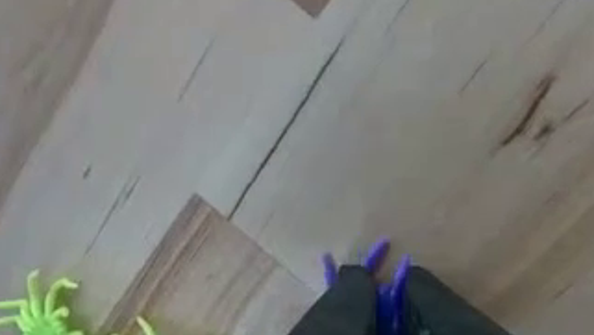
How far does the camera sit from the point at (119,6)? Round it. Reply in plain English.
Roughly 11 centimeters from the viewpoint.

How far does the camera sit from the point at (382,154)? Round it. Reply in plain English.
Roughly 10 centimeters from the viewpoint.

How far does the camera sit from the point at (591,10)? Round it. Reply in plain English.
Roughly 8 centimeters from the viewpoint.

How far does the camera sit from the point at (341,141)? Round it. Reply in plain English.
Roughly 10 centimeters from the viewpoint.

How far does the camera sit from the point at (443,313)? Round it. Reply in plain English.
Roughly 8 centimeters from the viewpoint.

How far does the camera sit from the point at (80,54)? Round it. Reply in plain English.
Roughly 11 centimeters from the viewpoint.

